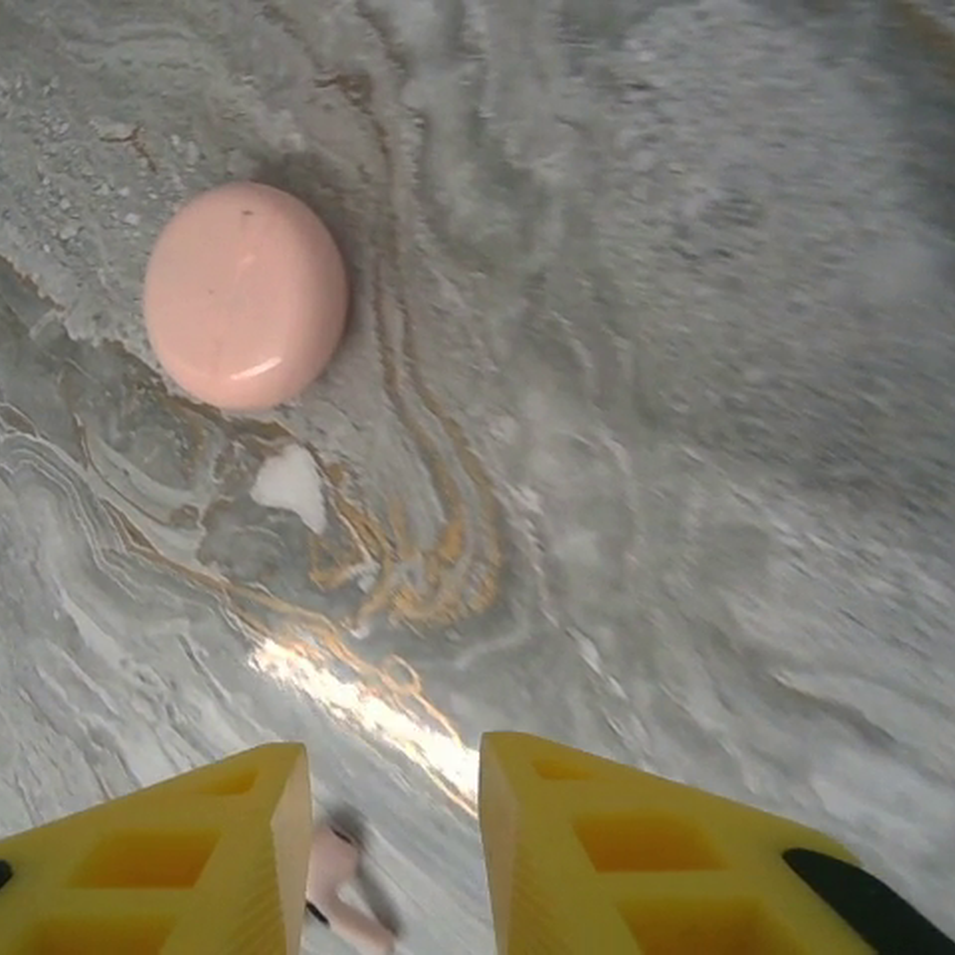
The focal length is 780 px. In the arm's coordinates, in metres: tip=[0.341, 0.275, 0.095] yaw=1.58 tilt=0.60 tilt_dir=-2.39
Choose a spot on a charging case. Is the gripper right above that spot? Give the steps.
Charging case: at (245, 297)
Where the gripper would land: (547, 637)
Error right in the image ≈ -0.057 m
Error up in the image ≈ 0.072 m
Image right, in the arm's axes = (cos(yaw), sin(yaw)) = (cos(1.58), sin(1.58)) = (-0.009, 1.000)
Image up, in the arm's axes = (-sin(yaw), cos(yaw)) = (-1.000, -0.009)
Move = error right · image right + error up · image up = -0.057 · (-0.009, 1.000) + 0.072 · (-1.000, -0.009) = (-0.071, -0.058) m
Target = tip + move = (0.341, 0.275) + (-0.071, -0.058) = (0.270, 0.217) m
Length of the move = √((-0.071)² + (-0.058)²) = 0.092 m
Lined up (within 0.02 m)? 0.092 ≥ 0.02, so no
